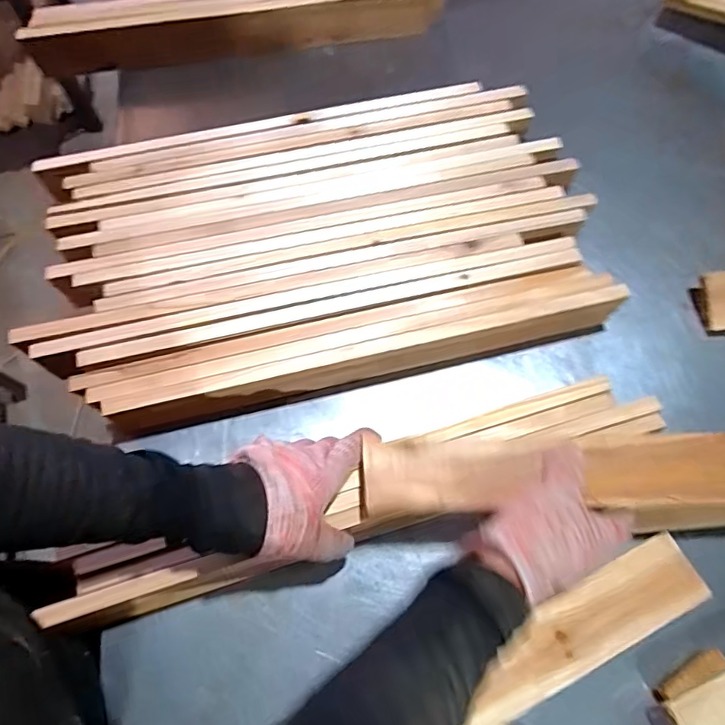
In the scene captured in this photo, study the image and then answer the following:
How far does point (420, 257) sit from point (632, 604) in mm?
360

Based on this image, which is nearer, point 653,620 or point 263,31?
point 653,620

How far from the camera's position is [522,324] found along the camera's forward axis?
506mm

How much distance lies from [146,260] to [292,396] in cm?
19.9

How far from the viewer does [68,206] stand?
55.2cm

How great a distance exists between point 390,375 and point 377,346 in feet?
0.208

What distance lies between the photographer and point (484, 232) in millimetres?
536

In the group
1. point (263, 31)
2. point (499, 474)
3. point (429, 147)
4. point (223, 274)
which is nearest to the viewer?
point (499, 474)

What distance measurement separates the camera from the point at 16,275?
58.35 inches

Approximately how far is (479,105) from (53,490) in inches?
21.73

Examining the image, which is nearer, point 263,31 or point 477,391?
point 477,391

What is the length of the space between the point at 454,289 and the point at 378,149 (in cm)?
18.6

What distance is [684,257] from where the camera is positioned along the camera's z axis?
0.585 m

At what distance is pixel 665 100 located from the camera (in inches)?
25.83

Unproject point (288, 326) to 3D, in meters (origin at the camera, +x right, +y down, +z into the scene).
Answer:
(-0.070, -0.034, 0.501)

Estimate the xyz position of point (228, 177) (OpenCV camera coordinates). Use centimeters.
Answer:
(-14.2, -19.7, 56.5)

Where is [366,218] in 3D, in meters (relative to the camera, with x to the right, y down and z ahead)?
(0.004, -0.148, 0.544)

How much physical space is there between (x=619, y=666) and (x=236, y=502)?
0.356 meters

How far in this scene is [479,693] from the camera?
16.52 inches

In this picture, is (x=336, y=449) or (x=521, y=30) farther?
(x=521, y=30)

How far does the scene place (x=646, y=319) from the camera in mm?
564

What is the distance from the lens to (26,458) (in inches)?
12.79

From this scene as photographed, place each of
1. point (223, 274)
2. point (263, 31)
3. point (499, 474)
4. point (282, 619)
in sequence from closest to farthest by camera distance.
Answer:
point (499, 474) → point (282, 619) → point (223, 274) → point (263, 31)
